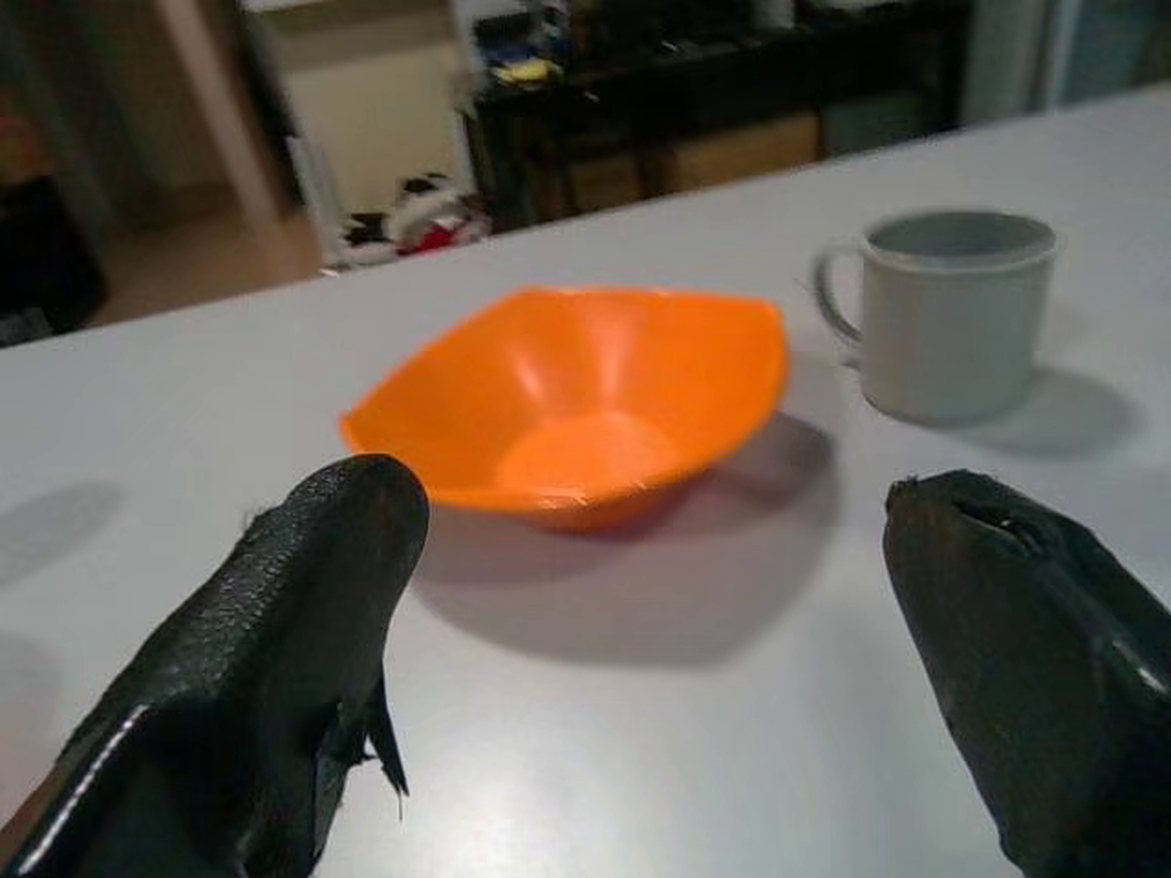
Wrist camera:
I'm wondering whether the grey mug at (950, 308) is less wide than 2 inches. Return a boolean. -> False
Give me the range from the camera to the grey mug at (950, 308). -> 31.8 centimetres
